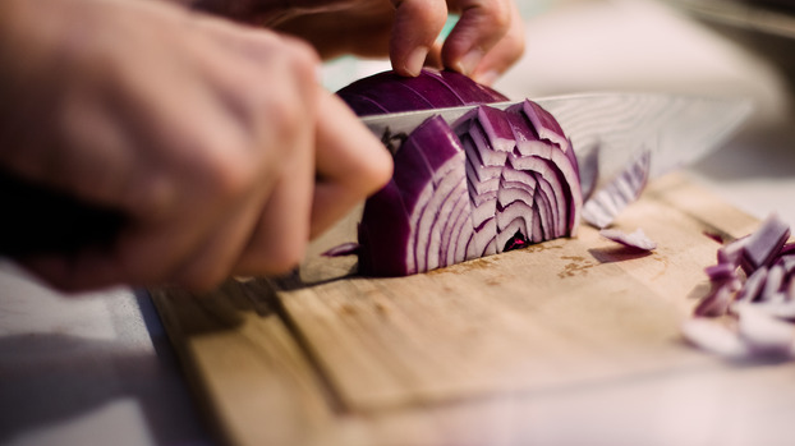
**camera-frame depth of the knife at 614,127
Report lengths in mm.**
446

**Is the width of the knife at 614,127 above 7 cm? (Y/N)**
N

